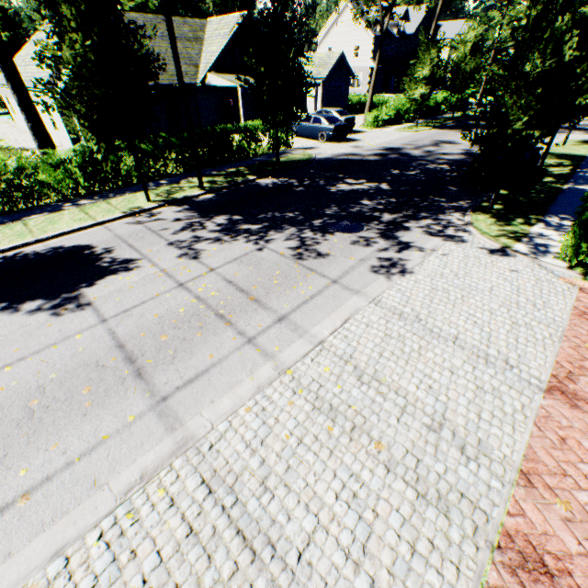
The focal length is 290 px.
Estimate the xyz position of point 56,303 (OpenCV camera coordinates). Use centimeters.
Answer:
(-540, 22, 669)

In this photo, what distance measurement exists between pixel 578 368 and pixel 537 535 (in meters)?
3.13

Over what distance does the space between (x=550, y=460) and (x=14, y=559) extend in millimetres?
6472

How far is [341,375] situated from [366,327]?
132cm

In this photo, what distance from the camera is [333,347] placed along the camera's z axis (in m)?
5.50

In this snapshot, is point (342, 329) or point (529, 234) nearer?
point (342, 329)

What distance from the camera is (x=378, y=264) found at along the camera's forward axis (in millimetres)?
7867

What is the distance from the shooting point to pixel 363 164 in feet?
52.8

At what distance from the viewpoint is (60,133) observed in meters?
20.1

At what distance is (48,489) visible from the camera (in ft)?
12.1

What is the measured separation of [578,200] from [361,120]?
23885mm

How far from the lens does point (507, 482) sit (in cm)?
370

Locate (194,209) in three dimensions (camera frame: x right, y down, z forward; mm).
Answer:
(-3820, -3256, 11266)

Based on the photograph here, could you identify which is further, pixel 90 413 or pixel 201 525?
pixel 90 413

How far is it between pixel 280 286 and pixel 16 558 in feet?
18.6

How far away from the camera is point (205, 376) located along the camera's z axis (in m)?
5.02

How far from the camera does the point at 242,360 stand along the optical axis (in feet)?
17.4

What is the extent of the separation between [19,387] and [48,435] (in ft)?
4.31

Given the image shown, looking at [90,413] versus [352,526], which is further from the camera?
[90,413]

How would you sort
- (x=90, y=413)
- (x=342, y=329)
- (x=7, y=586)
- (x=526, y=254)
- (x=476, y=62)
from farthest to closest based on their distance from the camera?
(x=476, y=62) > (x=526, y=254) > (x=342, y=329) > (x=90, y=413) > (x=7, y=586)

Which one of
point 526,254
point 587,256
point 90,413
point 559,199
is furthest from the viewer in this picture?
point 559,199

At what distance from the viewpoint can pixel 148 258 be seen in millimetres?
8266

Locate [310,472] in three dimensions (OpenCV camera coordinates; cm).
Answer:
(21, 229, 377)
